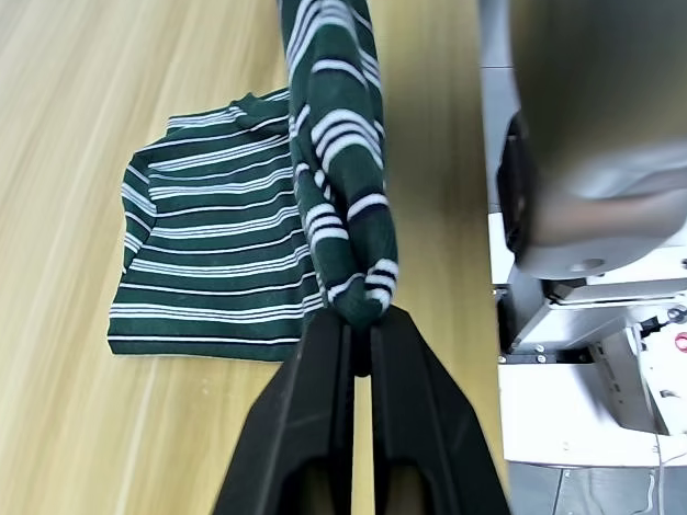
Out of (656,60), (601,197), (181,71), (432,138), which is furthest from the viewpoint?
(181,71)

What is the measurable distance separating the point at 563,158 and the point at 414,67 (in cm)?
21.8

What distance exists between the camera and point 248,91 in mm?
323

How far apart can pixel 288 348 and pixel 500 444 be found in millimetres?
131

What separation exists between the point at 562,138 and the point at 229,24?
392mm

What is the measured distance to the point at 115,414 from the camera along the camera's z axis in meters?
0.230

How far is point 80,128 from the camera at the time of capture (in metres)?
0.374

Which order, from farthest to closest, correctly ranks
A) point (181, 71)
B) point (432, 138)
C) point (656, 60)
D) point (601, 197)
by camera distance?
point (181, 71)
point (432, 138)
point (601, 197)
point (656, 60)

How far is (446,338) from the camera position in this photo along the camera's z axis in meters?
0.194

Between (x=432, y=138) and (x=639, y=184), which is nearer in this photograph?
(x=639, y=184)

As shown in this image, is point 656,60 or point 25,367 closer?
point 656,60

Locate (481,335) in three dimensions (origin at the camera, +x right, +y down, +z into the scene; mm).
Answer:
(81, 46, 191)

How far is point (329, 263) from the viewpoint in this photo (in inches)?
3.43

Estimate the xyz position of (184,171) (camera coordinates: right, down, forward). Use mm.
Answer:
(-135, -73, 291)

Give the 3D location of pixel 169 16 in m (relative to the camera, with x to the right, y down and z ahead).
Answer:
(-0.202, -0.279, 0.405)

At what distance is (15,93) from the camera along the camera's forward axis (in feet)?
1.469

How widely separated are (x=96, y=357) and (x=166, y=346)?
0.233 feet

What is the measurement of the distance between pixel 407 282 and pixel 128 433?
0.214m

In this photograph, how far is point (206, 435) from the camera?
0.674 ft

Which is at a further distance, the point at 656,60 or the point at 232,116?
the point at 232,116

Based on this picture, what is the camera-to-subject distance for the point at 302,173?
11.1 centimetres

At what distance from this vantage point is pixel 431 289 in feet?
0.678

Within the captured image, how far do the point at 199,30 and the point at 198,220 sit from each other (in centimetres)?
25.0
